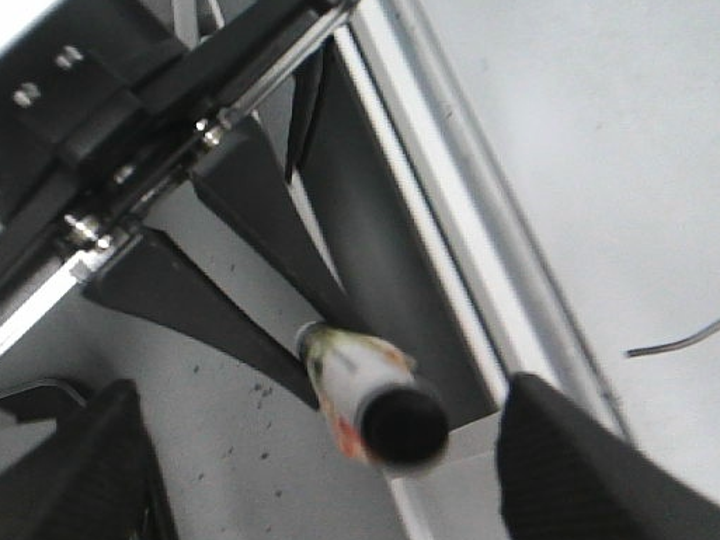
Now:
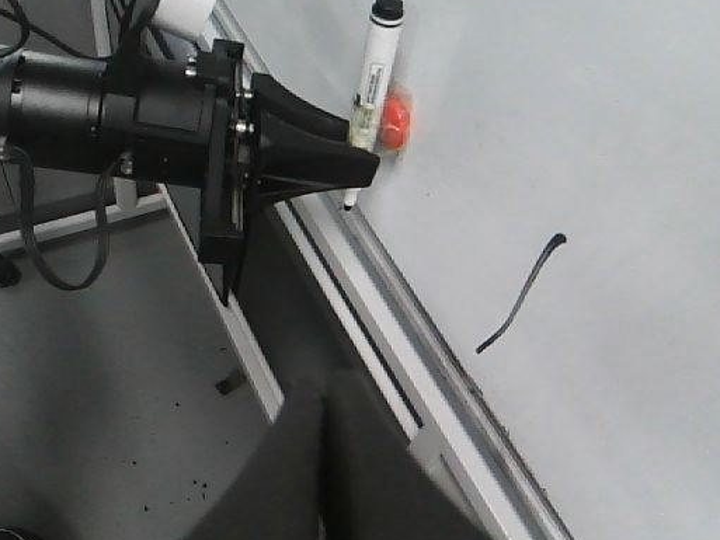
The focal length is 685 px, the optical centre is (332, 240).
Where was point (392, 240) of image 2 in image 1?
[518, 179]
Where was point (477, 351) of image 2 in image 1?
[628, 355]
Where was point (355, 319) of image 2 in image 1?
[446, 252]
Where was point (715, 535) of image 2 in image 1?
out of view
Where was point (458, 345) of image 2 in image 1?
[596, 338]
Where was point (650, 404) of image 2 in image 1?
out of view
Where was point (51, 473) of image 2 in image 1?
[106, 327]
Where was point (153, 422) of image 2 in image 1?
hidden
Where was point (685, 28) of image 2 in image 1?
out of view
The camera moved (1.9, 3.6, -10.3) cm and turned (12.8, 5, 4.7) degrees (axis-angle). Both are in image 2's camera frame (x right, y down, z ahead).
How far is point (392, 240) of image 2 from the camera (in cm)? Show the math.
In image 1: (518, 179)
Lens distortion: small
Corrected for the turn = (518, 179) rotated by (-12.8, -5, -4.7) degrees = (456, 320)
Disparity in y = 320 - 240 = 80 px
Pixels from centre = 320 - 240 = 80 px
Depth = (focal length × move down - pixels from centre × move ahead) / disparity = (685 × 3.6 - 80 × (-10.3)) / 80 = (2466 - (-824)) / 80 = 3290 / 80 = 41.1 cm
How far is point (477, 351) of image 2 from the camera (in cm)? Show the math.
In image 1: (628, 355)
Lens distortion: small
Corrected for the turn = (628, 355) rotated by (-12.8, -5, -4.7) degrees = (590, 490)
Disparity in y = 490 - 351 = 139 px
Pixels from centre = 490 - 240 = 250 px
Depth = (focal length × move down - pixels from centre × move ahead) / disparity = (685 × 3.6 - 250 × (-10.3)) / 139 = (2466 - (-2575)) / 139 = 5041 / 139 = 36.3 cm
